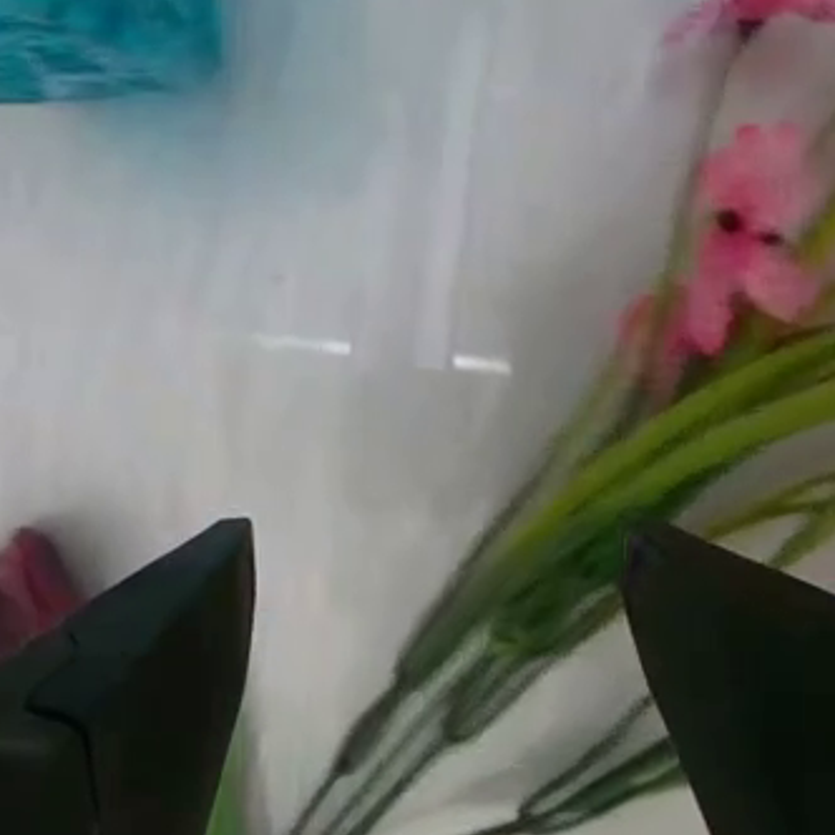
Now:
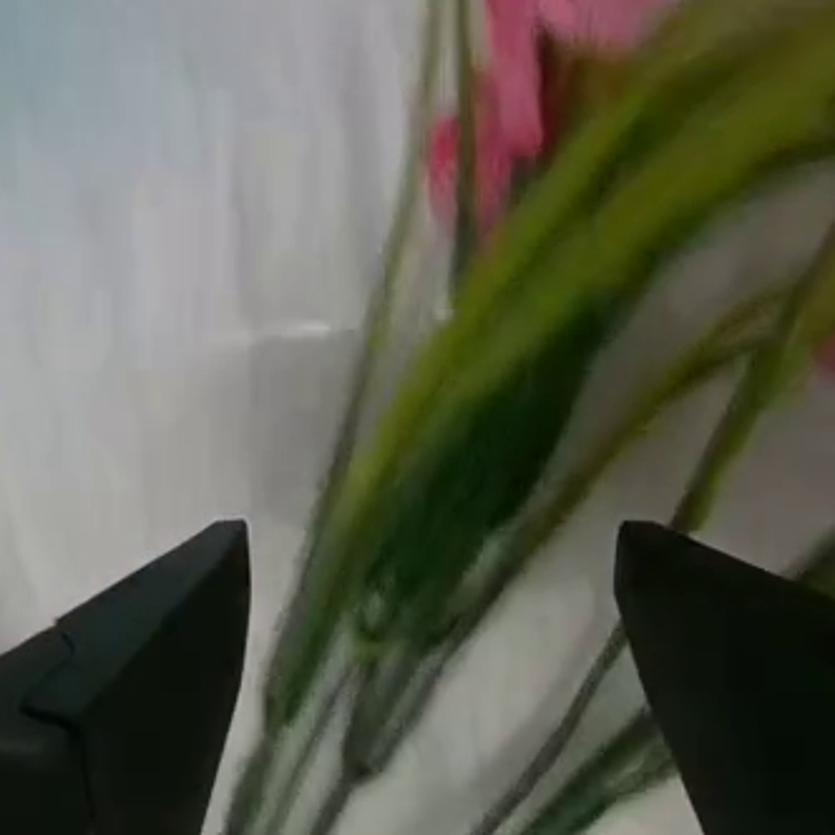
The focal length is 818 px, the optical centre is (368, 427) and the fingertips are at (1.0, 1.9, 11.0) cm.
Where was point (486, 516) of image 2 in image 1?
[601, 577]
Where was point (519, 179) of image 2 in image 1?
[692, 368]
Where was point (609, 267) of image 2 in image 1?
[736, 447]
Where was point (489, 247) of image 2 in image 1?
[657, 413]
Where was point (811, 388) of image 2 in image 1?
out of view
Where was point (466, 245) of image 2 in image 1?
[641, 395]
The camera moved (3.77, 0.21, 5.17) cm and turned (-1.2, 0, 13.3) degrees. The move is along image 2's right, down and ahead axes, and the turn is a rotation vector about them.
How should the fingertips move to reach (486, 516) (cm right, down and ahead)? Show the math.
In image 1: (601, 577)
Lens distortion: small
Without the rotation = (601, 577) rotated by (1.2, 0, -13.3) degrees = (627, 502)
Parallax in x = 627 - 486 = 141 px
Pixels from centre = 627 - 368 = 259 px
Depth = (focal length · move right - pixels from centre · move ahead) / parallax = (818 · 3.77 - 259 · 5.17) / 141 = (3083.86 - 1339.03) / 141 = 1744.83 / 141 = 12.4 cm
Right of the camera = (x - centre x) · depth / focal length = (486 - 368) · 12.4 / 818 = 1.8 cm
Down from the camera = (y - centre y) · depth / focal length = (516 - 427) · 12.4 / 818 = 1.3 cm
Offset = (right, down, depth) - fingertips = (1.8, 1.3, 12.4) - (1.0, 1.9, 11.0) = (0.8, -0.6, 1.4) cm
Is that point where the fingertips would close? maybe
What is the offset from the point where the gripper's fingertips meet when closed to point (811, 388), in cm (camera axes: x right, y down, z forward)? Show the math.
In image 1: out of view, so can't triangulate
Depth ≈ 11.3 cm
Right of the camera = (x - centre x) · depth / focal length = (811 - 368) · 11.3 / 818 = 6.1 cm
Down from the camera = (y - centre y) · depth / focal length = (388 - 427) · 11.3 / 818 = -0.5 cm
Offset = (right, down, depth) - fingertips = (6.1, -0.5, 11.3) - (1.0, 1.9, 11.0) = (5.1, -2.4, 0.3) cm
Is that point where the fingertips would close? no
